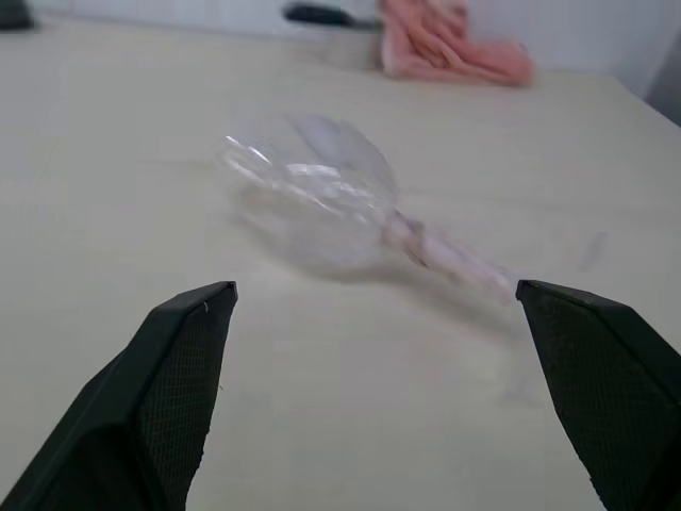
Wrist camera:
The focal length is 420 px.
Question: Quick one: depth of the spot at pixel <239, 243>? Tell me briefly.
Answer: 228mm or so.

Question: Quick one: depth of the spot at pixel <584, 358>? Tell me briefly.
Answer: 77mm or so.

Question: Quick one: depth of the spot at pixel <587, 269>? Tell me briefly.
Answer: 228mm or so.

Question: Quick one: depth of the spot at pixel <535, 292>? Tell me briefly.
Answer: 94mm or so.

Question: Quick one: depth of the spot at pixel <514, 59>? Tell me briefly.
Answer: 537mm or so.

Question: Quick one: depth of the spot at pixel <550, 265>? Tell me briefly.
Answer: 227mm or so.

